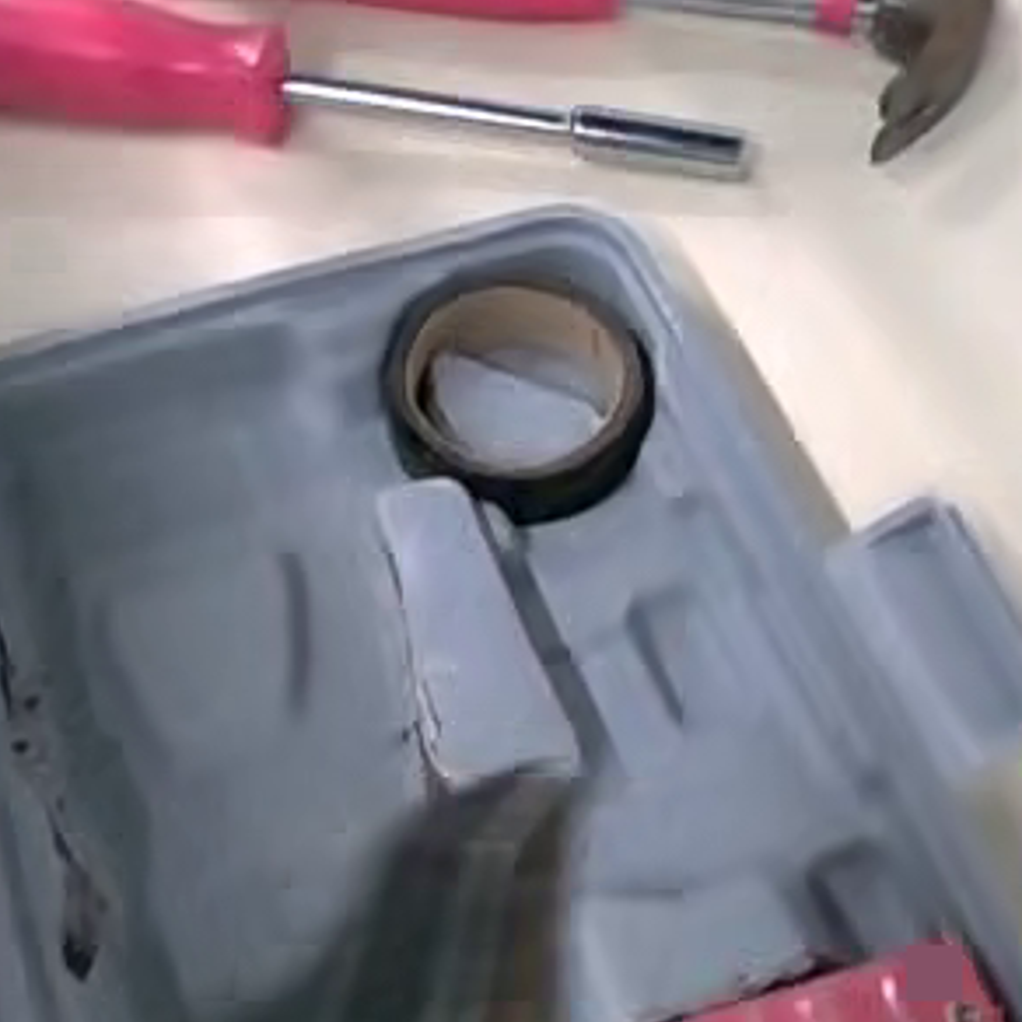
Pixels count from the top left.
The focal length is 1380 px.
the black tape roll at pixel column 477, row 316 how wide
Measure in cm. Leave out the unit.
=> 4.4
